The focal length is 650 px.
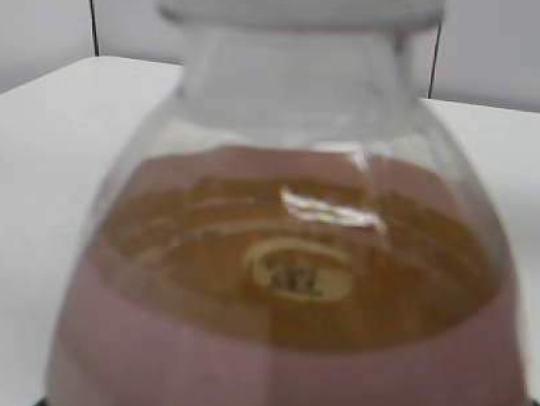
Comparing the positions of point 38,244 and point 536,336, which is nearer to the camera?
point 536,336

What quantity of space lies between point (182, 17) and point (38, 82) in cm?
15.8

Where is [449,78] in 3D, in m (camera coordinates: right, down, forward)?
(0.169, -0.117, 0.614)

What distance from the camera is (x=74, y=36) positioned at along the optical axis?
2.347ft

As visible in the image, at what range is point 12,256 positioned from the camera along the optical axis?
0.354m

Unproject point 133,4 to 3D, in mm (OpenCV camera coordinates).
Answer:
(-146, -212, 696)

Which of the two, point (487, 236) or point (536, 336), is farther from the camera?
point (487, 236)

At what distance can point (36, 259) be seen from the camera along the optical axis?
1.155ft

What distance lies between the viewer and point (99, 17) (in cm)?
71.9

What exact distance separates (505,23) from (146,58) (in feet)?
1.221

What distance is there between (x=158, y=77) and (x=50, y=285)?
0.371 m

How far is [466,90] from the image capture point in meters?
0.613

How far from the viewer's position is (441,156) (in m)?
0.495

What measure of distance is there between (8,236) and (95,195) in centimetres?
6.4

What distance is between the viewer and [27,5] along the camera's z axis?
0.652 m

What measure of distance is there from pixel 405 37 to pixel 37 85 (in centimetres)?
35.3

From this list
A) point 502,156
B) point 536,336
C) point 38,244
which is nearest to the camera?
point 536,336

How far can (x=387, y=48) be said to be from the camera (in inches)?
23.86

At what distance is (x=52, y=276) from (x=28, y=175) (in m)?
0.131

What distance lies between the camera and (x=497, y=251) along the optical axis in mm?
376

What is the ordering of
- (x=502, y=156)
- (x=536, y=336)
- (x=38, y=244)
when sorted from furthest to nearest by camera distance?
1. (x=502, y=156)
2. (x=38, y=244)
3. (x=536, y=336)

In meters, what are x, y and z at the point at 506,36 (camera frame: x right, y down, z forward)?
(0.210, -0.148, 0.581)

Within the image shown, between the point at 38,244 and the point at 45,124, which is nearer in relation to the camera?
the point at 38,244
